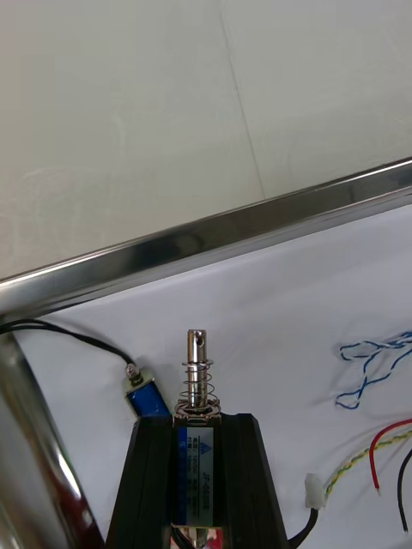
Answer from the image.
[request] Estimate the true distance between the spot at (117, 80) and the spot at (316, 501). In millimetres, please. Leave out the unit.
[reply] 240
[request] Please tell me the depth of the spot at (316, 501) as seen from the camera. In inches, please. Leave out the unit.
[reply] 7.4
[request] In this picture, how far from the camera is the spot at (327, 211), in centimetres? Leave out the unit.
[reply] 13.4
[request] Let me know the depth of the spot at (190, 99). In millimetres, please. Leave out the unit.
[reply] 148
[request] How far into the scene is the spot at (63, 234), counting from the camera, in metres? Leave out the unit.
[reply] 0.148
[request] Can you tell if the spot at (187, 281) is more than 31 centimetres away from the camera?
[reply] no
